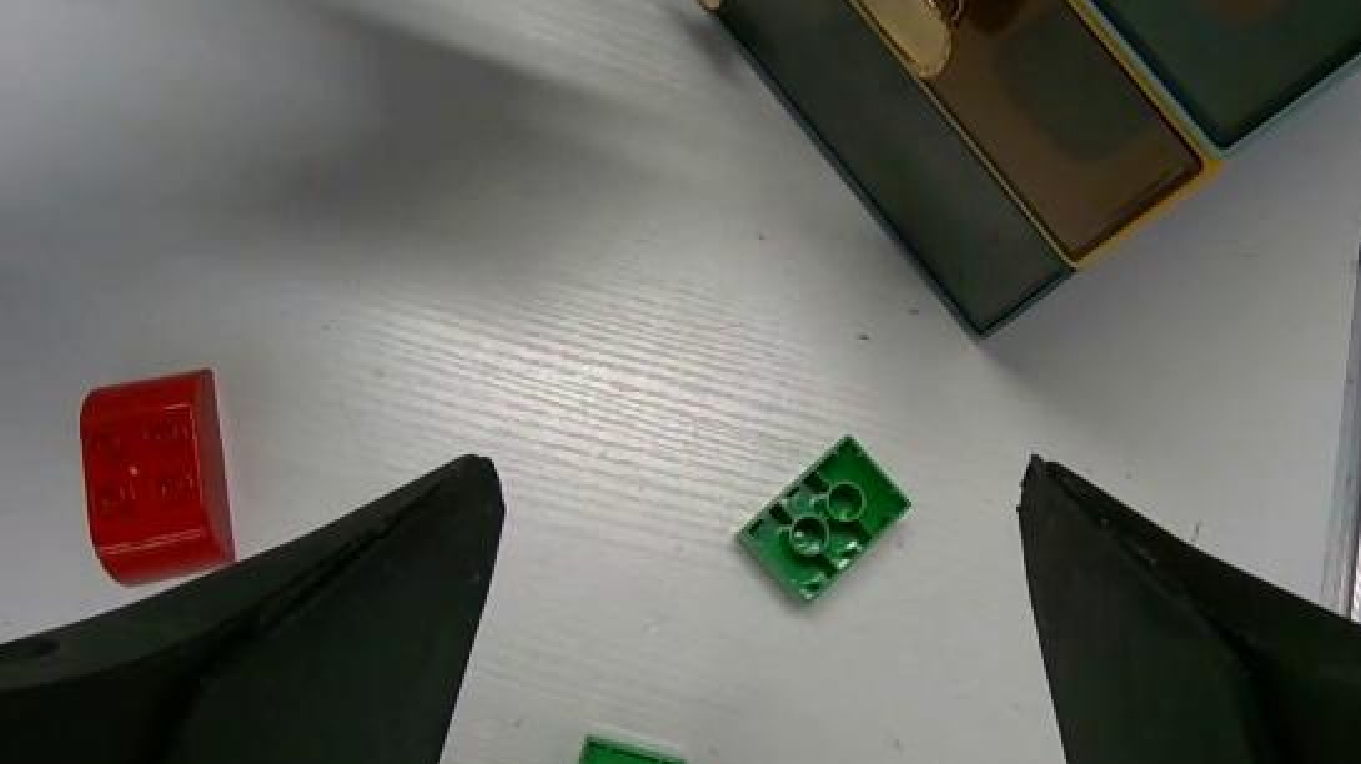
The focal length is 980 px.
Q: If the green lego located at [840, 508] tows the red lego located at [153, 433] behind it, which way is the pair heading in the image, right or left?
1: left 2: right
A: 2
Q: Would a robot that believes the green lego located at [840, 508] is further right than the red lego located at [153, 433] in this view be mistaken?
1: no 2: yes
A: 1
